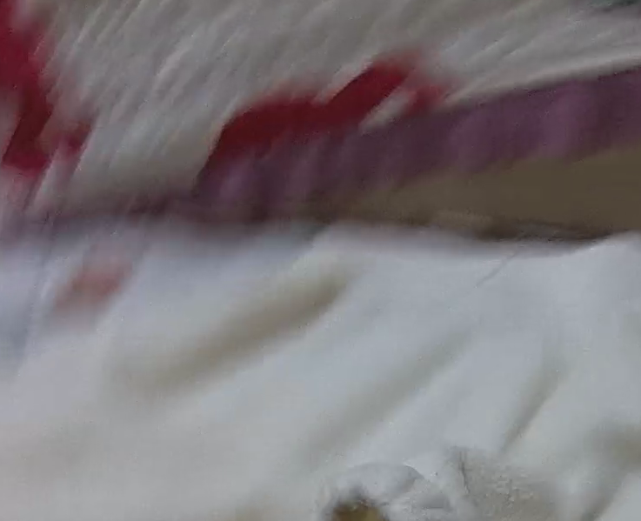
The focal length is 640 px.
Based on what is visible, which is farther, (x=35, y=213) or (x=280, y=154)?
(x=35, y=213)

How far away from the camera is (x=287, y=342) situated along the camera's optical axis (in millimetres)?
311

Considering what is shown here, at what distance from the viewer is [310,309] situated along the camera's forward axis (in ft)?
1.039

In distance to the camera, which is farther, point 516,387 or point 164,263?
point 164,263

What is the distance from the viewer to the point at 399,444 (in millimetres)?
246

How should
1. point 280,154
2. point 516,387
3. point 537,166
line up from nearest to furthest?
point 516,387, point 537,166, point 280,154

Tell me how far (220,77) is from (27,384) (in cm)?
24.1

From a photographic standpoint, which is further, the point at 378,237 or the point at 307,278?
the point at 378,237

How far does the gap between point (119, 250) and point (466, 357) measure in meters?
0.340

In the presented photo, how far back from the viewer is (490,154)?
39.3cm

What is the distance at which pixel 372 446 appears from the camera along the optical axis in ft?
0.819

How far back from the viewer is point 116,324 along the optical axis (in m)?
0.347

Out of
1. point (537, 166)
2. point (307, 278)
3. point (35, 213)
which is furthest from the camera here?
point (35, 213)

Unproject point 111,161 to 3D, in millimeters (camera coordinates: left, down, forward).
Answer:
(177, -89, 523)

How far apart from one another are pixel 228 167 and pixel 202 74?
0.075 meters

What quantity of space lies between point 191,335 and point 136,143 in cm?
24.3

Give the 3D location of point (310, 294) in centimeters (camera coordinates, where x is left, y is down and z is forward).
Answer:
(0.5, 1.7, 31.8)

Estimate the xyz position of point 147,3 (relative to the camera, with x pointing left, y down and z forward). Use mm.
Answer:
(132, -193, 440)

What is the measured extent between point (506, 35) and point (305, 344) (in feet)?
0.696

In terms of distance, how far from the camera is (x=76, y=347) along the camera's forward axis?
0.345 meters

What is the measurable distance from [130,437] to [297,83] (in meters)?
0.250

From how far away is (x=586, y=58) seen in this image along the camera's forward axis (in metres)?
0.337

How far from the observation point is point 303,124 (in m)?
0.439
